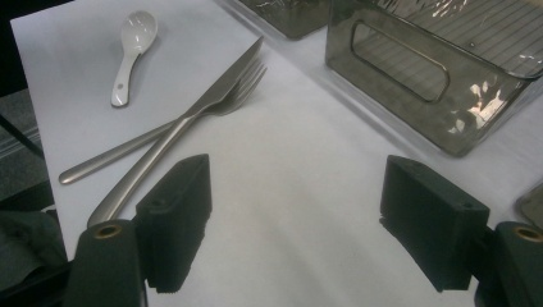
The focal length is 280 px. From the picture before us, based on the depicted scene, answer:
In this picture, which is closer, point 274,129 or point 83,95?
point 274,129

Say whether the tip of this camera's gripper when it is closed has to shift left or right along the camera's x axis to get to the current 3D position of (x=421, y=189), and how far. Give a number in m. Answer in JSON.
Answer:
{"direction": "right", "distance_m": 0.035}

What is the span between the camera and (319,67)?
0.903 ft

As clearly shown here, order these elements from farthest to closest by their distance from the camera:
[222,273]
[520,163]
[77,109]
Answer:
[77,109] > [520,163] > [222,273]

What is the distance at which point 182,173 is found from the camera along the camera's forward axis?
0.085 meters

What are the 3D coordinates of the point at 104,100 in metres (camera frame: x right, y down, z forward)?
(-0.162, -0.052, 0.269)

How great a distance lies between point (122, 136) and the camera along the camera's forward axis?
0.242m

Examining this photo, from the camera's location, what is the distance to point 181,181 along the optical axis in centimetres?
8.0

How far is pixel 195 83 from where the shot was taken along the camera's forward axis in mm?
274

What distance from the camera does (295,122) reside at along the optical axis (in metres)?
0.237

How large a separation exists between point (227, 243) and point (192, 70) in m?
0.184

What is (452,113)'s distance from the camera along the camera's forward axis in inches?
7.26

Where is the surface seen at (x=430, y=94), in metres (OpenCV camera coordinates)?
(0.112, -0.042, 0.193)

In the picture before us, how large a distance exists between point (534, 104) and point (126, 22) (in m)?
0.405

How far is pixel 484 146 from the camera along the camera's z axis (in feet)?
0.691

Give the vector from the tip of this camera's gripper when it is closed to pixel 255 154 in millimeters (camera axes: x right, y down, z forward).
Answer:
(-21, -6, 109)

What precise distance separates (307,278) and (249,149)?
10.5cm

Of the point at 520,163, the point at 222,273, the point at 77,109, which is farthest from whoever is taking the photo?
the point at 77,109

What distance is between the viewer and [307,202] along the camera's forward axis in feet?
0.639

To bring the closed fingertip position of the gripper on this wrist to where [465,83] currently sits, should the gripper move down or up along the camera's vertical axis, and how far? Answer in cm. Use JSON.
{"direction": "up", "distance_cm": 4.9}

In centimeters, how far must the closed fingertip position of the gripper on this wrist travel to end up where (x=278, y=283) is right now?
9.0

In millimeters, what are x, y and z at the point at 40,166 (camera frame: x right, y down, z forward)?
(-810, 47, 969)

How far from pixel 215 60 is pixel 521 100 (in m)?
0.255

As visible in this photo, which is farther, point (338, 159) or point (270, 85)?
point (270, 85)

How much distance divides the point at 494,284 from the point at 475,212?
0.62 inches

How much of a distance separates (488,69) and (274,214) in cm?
15.2

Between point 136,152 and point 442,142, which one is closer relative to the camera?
point 442,142
